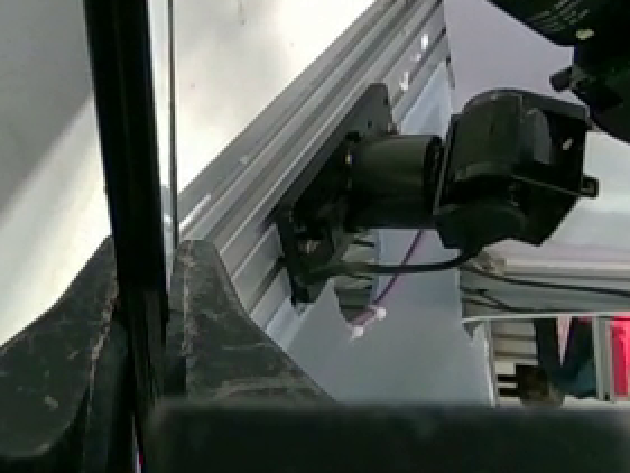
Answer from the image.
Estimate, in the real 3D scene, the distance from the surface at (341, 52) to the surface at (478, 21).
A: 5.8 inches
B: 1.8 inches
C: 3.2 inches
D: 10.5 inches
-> D
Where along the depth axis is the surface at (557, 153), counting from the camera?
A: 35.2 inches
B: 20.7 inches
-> B
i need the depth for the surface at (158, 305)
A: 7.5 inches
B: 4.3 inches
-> B
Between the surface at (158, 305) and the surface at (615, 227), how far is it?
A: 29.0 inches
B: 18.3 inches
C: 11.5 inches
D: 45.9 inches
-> B
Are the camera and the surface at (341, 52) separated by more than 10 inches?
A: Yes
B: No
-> A
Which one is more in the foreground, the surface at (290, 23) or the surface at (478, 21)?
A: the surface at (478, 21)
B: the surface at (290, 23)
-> B
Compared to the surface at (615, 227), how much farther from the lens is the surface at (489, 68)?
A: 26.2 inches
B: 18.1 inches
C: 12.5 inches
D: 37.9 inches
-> C
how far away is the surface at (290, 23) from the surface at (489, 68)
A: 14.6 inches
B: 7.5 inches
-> A
